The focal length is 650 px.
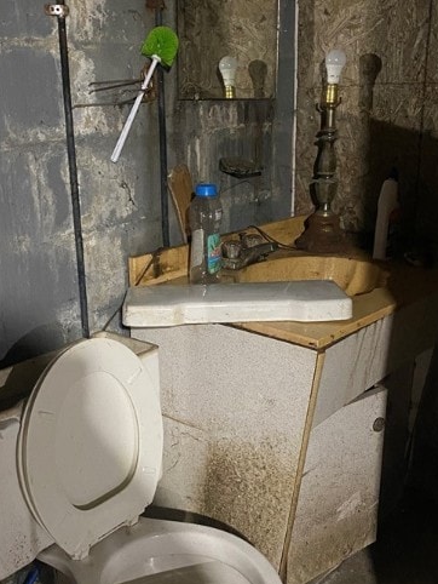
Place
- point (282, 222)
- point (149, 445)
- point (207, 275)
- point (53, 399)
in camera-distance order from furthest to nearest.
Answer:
point (282, 222) > point (207, 275) > point (149, 445) > point (53, 399)

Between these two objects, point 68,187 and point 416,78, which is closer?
point 68,187

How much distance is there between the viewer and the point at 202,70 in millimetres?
1858

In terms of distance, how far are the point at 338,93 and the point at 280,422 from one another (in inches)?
42.2

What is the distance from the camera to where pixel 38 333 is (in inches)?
61.1

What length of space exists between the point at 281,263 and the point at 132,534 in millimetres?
872

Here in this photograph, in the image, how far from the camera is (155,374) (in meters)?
1.53

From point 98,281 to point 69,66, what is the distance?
52 centimetres

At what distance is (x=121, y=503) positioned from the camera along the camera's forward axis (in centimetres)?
140

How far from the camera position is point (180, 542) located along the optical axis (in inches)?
56.2

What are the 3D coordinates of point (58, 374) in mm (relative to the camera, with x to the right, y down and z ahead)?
(-306, 158, 1228)

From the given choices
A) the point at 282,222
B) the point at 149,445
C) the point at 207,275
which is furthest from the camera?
the point at 282,222

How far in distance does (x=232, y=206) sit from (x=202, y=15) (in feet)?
1.82

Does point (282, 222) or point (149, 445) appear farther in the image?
point (282, 222)

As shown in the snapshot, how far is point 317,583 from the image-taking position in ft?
5.92

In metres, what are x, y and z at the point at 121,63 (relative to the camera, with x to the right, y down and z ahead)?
(-0.24, -0.56, 1.61)

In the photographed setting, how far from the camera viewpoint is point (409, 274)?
72.3 inches

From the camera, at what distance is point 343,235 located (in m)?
2.07

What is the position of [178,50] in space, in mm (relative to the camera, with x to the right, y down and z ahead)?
(-109, -640, 1748)

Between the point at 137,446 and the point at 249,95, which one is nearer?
the point at 137,446

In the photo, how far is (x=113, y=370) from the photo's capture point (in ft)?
4.43

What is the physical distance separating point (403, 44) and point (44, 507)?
5.25ft

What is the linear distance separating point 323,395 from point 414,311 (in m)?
0.39
